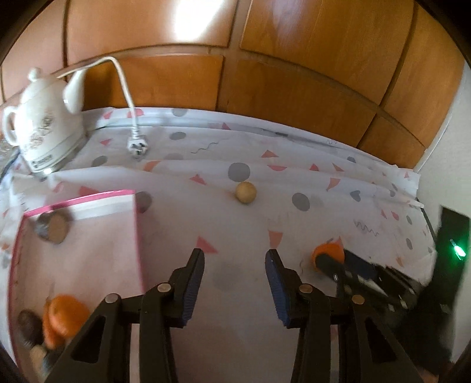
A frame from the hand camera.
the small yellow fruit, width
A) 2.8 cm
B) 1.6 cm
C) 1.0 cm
A)

